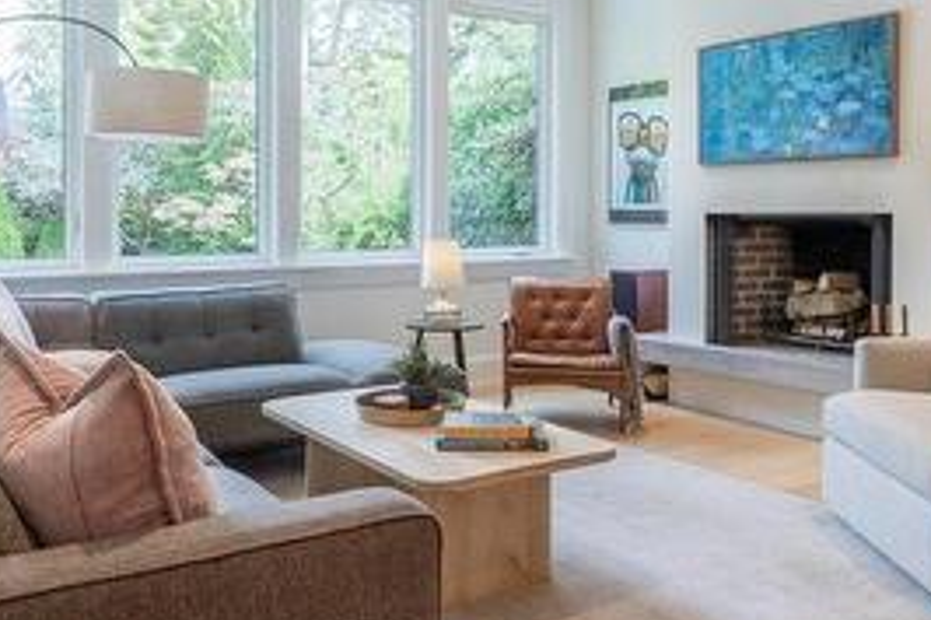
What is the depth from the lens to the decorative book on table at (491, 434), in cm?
259.6
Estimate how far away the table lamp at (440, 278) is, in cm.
430.9
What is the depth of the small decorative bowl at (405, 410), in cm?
287.3
